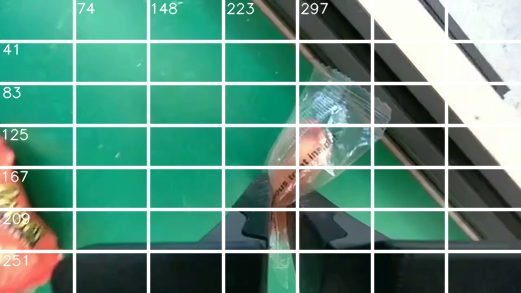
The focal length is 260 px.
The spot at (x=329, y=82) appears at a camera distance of 9.2cm.
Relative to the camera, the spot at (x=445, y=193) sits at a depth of 10.9cm.
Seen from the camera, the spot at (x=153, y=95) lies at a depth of 11.6cm.
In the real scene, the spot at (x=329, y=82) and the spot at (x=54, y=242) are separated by 14.4cm, point to point.
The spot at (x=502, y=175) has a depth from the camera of 10.0cm.
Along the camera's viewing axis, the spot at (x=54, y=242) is 12.5cm out.
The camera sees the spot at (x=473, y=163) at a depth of 10.0cm.
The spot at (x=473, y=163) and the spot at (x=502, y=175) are 1.2cm apart.
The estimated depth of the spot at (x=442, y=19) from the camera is 10.5cm.
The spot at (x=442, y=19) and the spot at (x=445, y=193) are 7.1cm apart.
